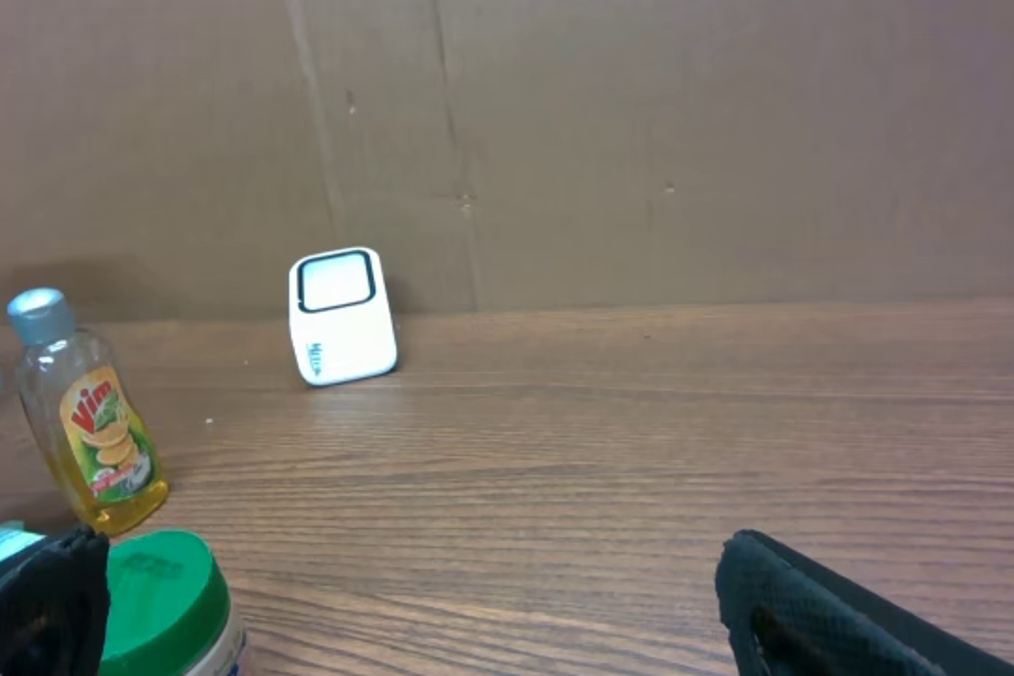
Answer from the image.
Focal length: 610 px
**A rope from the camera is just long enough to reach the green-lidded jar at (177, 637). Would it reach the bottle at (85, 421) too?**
No.

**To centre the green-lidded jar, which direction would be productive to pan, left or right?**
Left.

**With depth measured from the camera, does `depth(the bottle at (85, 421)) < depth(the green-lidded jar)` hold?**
No.

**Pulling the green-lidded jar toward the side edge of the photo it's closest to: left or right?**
Left.

